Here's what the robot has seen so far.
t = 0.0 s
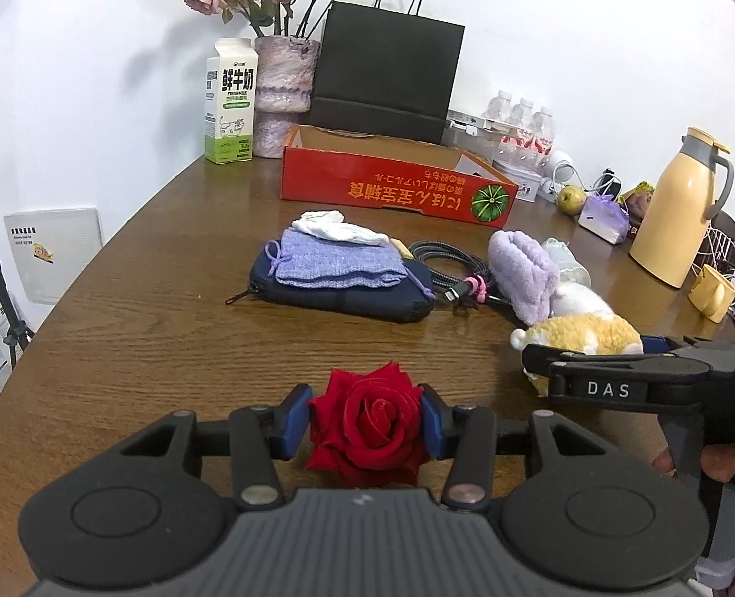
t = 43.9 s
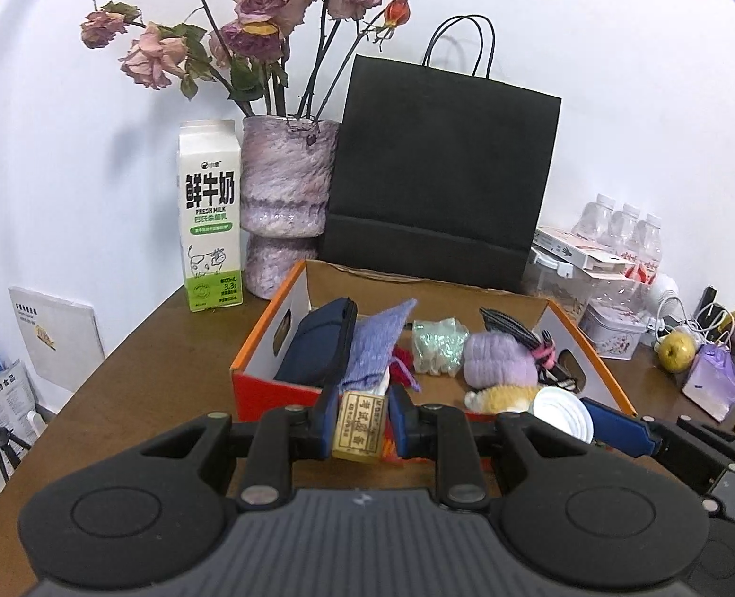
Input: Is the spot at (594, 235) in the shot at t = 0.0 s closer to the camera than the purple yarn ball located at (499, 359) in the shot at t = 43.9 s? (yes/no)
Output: No.
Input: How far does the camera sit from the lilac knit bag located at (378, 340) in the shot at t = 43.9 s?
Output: Approximately 0.318m.
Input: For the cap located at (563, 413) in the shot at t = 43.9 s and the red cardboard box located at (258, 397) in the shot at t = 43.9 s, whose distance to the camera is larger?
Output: The red cardboard box.
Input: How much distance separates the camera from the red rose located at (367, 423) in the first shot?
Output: Approximately 0.126m.
